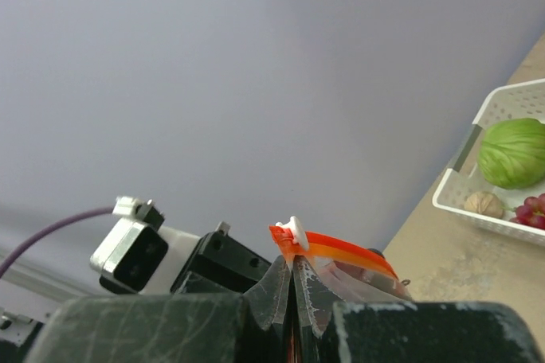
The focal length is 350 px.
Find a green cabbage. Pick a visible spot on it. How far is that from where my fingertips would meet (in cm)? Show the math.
Where the fingertips would meet: pixel (291, 261), depth: about 14.6 cm
Green cabbage: pixel (519, 144), depth: about 44.1 cm
Ahead = object depth - fingertip depth = 44.1 - 14.6 = 29.5 cm
Right of the fingertips: about 28.9 cm
Down from the fingertips: about -7.7 cm
Distance = sqrt(ahead^2 + right^2 + down^2) = sqrt(29.5^2 + 28.9^2 + (-7.7)^2) = 42.0 cm
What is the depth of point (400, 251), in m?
0.662
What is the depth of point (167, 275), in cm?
26.0
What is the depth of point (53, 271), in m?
0.645
